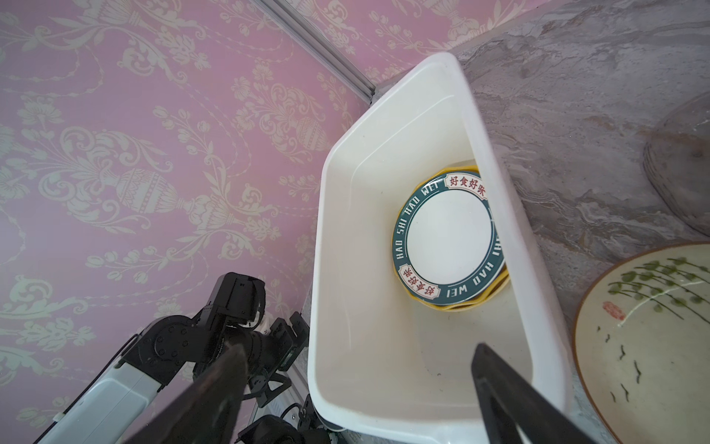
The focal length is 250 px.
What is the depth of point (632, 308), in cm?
22.3
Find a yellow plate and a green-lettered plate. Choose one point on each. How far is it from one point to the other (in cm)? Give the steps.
Yellow plate: at (460, 308), depth ~ 31.3 cm
Green-lettered plate: at (449, 238), depth ~ 35.7 cm
Difference across the image ~ 7.8 cm
Depth difference = 35.7 - 31.3 = 4.4 cm
Distance = sqrt(difference across the image**2 + depth difference**2) = sqrt(7.8**2 + 4.4**2) = 9.0 cm
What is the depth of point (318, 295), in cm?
30.8
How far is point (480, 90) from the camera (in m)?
0.44
